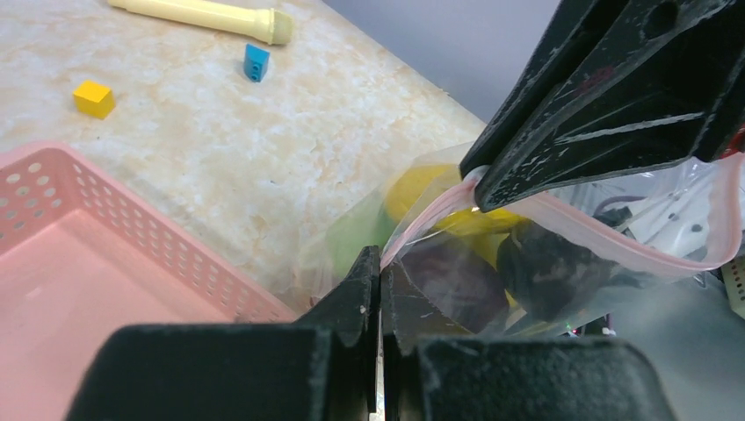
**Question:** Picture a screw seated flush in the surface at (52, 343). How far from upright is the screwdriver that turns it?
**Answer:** 1°

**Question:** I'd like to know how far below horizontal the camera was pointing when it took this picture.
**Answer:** 51°

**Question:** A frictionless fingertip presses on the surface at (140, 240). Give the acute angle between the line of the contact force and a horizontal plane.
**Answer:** 5°

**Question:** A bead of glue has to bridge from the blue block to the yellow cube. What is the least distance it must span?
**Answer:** 163 mm

